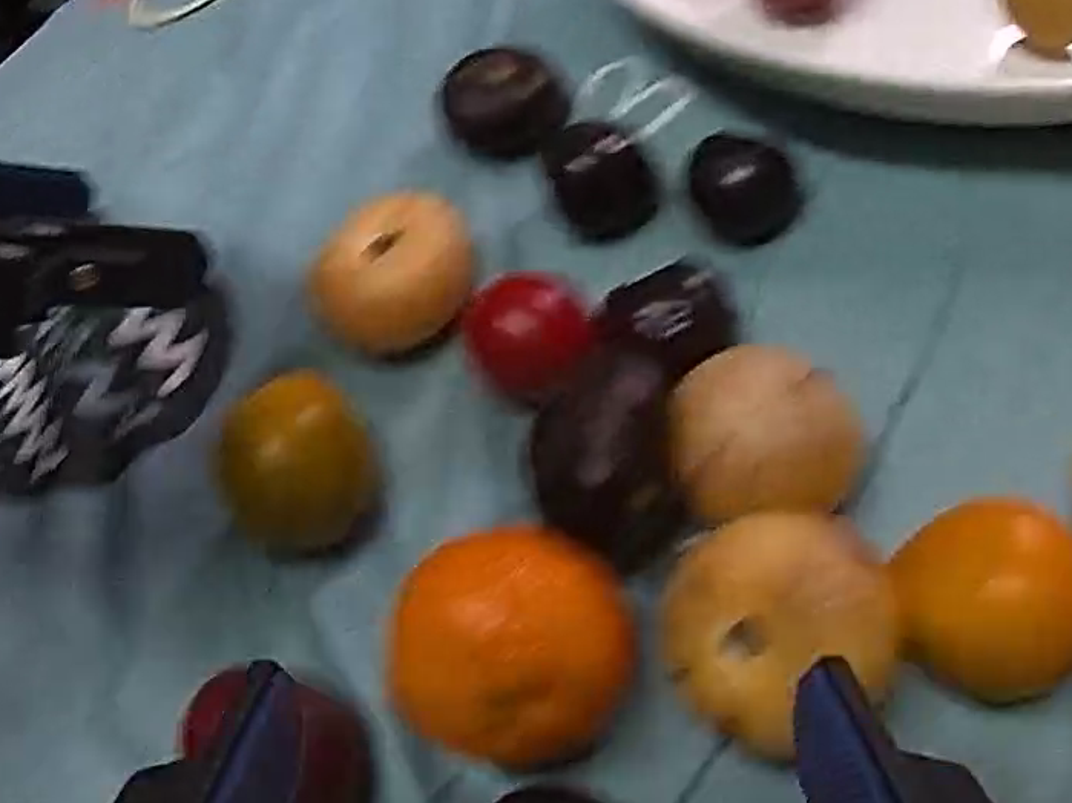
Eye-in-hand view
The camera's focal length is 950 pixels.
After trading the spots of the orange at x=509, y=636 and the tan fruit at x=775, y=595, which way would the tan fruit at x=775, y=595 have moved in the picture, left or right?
Left
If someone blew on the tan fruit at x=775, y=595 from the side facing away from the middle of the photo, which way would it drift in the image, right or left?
Left
